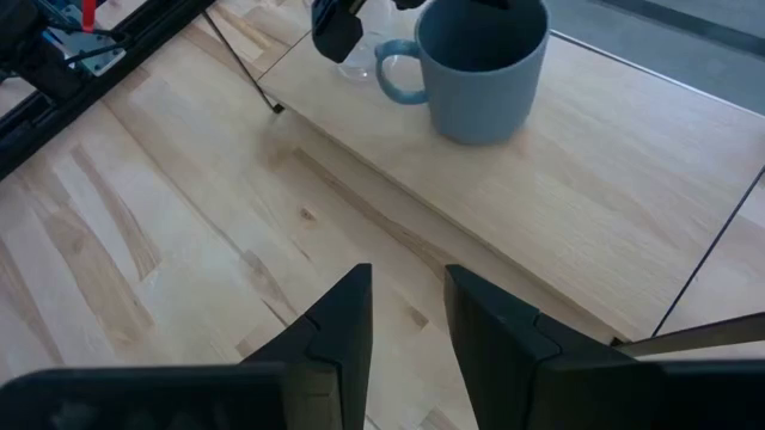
1. Which direction along each gripper axis, and how far, to get the fingertips on the grey-blue mug at x=479, y=43?
right by 2.4 in, then up by 2.9 in, then forward by 8.7 in
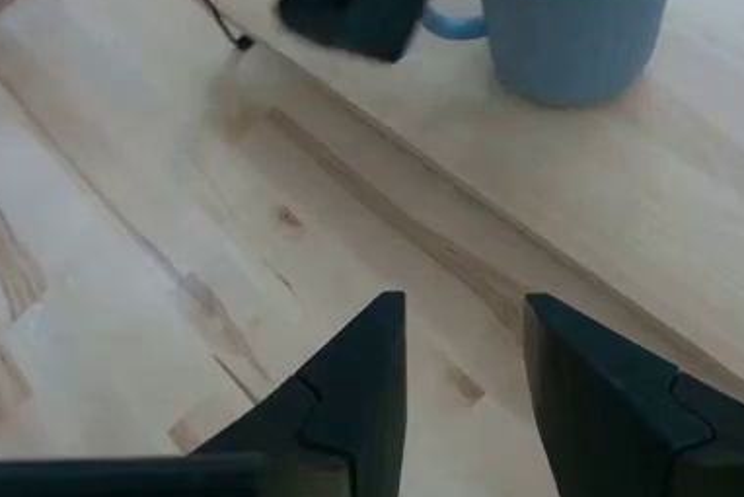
2. Which direction along each gripper axis, and how far, to get the fingertips on the grey-blue mug at x=585, y=65?
right by 2.4 in, then up by 0.7 in, then forward by 7.6 in
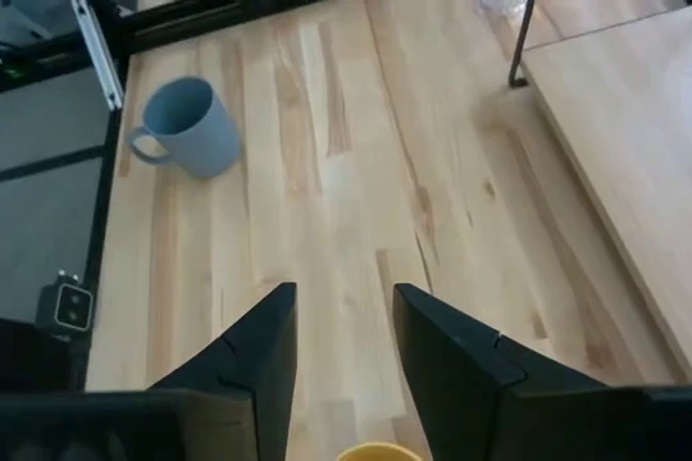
3. Which direction along each gripper axis, and how far, to get the fingertips on the grey-blue mug at x=194, y=108?
left by 6.2 in, then up by 0.7 in, then forward by 16.5 in
